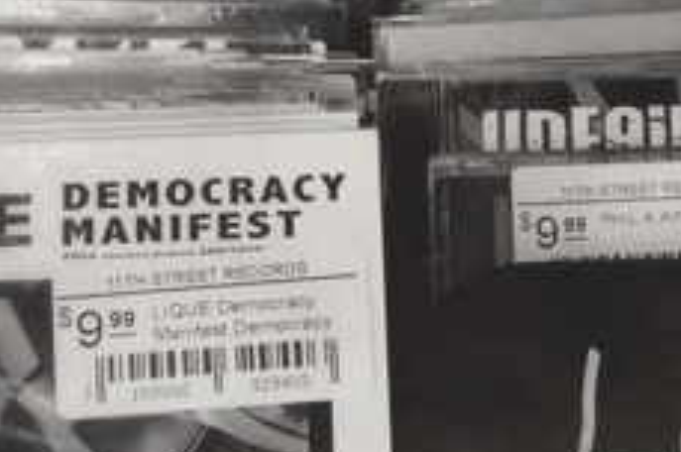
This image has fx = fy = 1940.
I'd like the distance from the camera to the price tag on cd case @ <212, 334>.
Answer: 14.0 in
